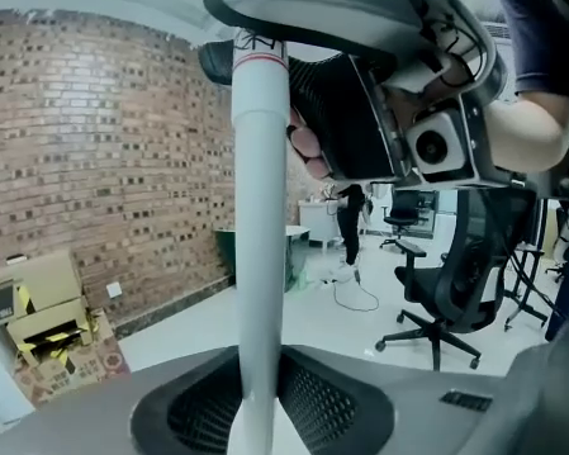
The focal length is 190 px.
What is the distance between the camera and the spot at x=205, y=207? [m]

1.660

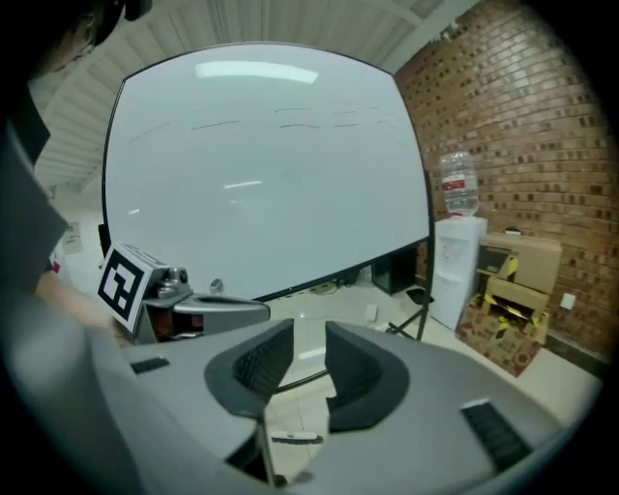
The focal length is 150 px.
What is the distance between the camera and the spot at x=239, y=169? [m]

0.307

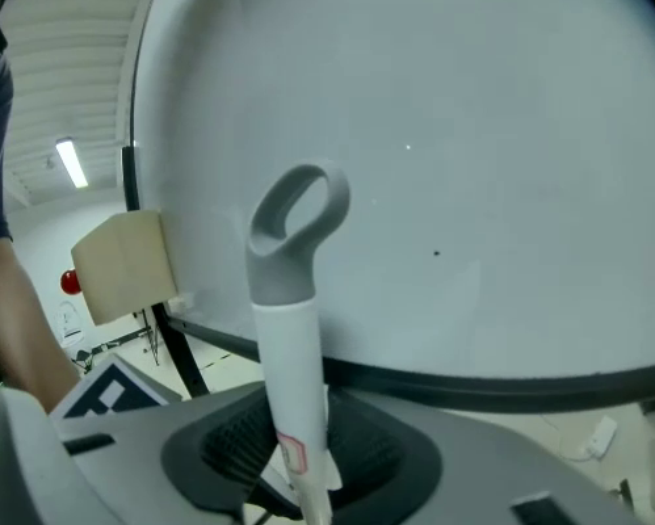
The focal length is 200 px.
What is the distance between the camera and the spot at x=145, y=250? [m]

0.173

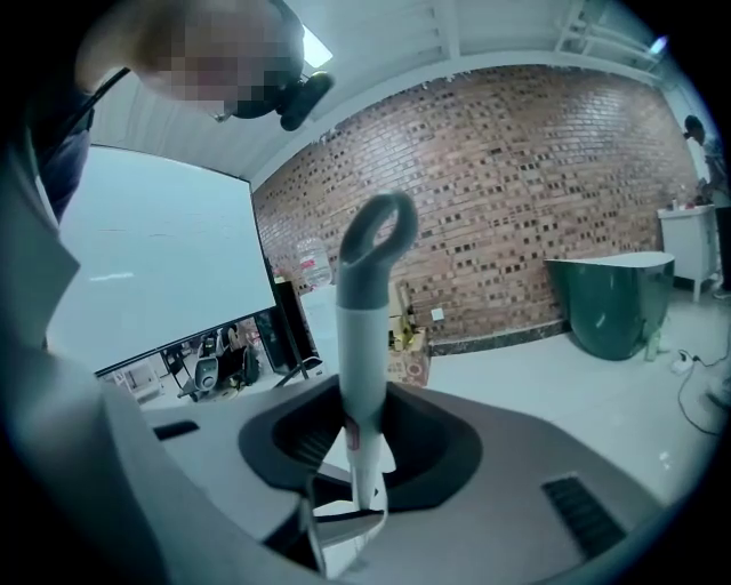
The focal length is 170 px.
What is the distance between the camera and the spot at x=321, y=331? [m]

1.436

